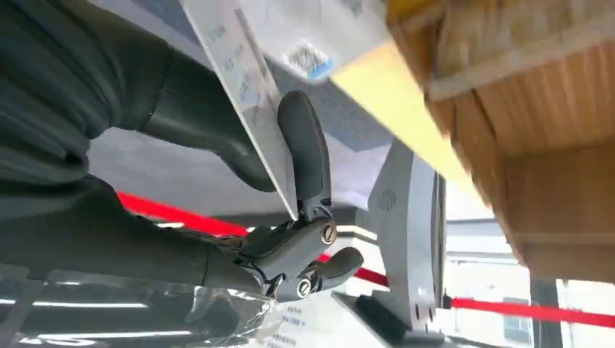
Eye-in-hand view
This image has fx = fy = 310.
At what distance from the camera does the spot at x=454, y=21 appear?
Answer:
The depth at the spot at x=454, y=21 is 3.9 inches.
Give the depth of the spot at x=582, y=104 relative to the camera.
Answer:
The distance from the camera to the spot at x=582, y=104 is 6.1 inches.
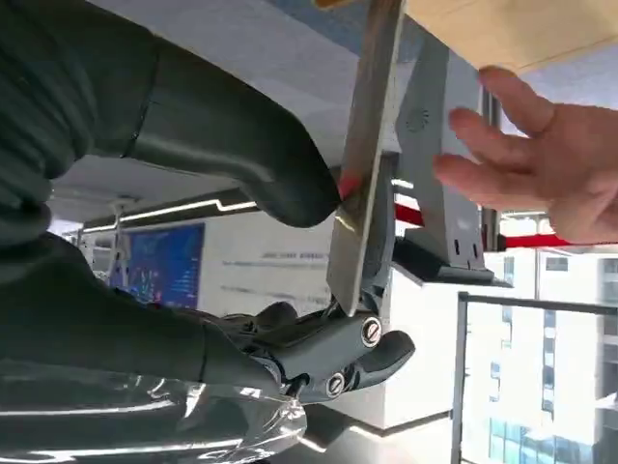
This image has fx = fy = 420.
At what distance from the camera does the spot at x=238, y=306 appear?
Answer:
The depth at the spot at x=238, y=306 is 185.6 inches.
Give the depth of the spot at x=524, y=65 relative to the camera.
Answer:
The distance from the camera to the spot at x=524, y=65 is 21.2 inches.
